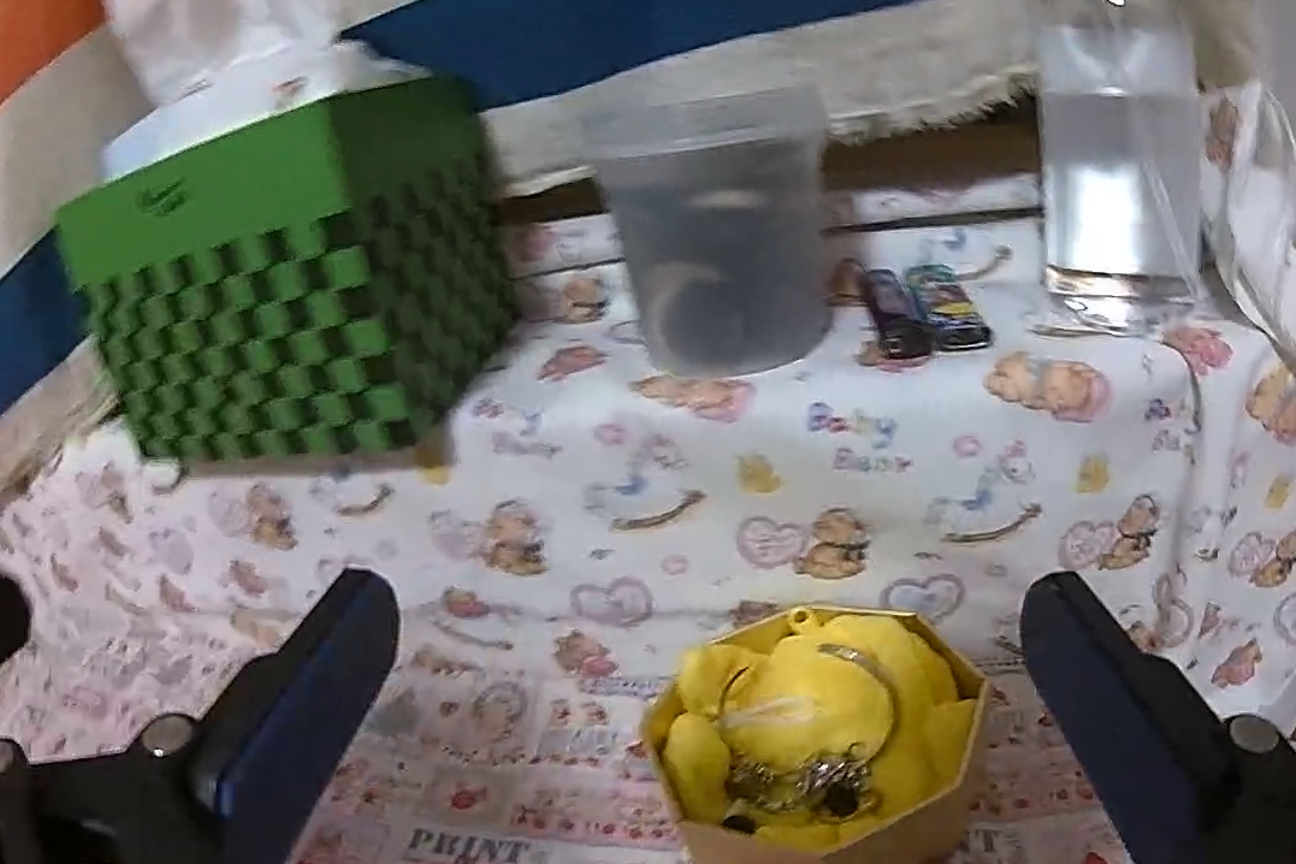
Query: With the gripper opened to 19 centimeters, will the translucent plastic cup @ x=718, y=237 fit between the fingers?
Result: Yep
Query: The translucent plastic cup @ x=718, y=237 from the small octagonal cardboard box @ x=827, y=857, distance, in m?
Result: 0.209 meters
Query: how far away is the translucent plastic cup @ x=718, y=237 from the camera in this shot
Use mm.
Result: 260 millimeters
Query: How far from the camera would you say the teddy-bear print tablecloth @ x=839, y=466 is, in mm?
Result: 262 millimeters
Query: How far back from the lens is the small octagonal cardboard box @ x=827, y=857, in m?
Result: 0.181 meters
